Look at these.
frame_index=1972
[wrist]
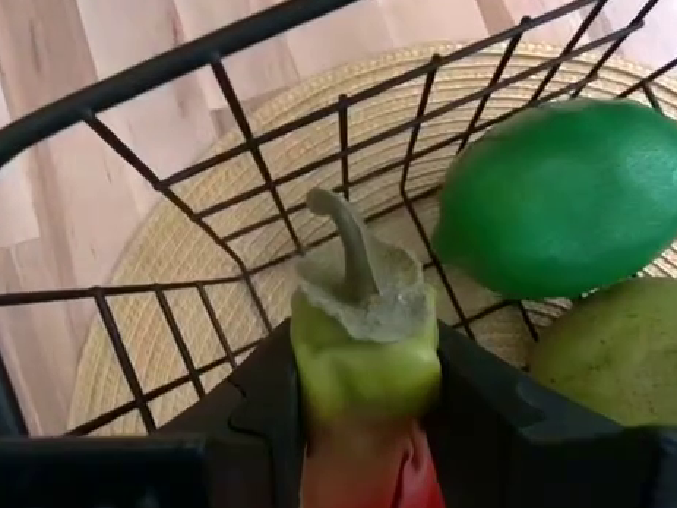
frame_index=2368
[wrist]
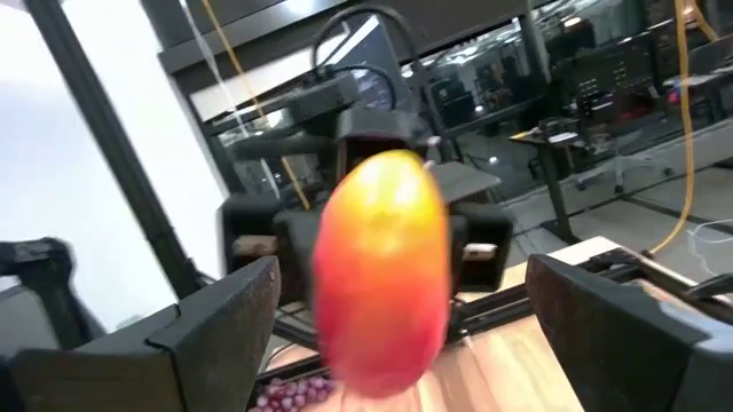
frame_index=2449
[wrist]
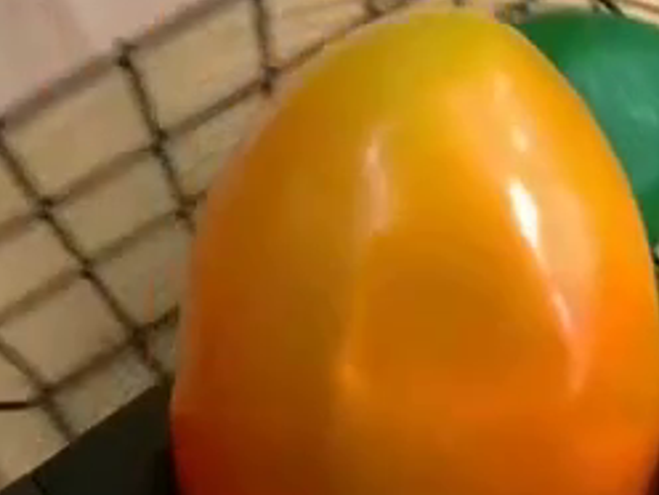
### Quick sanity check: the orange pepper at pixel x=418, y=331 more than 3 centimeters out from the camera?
yes

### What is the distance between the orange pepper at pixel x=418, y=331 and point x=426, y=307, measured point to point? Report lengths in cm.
0.2 centimeters

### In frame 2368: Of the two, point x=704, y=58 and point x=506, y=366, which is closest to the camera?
point x=506, y=366

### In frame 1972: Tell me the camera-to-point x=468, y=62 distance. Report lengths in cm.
22.0 centimeters

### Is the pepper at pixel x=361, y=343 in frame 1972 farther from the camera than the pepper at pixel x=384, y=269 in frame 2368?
no

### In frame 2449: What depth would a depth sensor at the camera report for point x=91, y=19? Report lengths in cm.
25.0 centimeters

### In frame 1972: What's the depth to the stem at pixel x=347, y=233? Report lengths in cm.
9.0 centimeters

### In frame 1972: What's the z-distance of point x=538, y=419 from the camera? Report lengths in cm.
6.2 centimeters

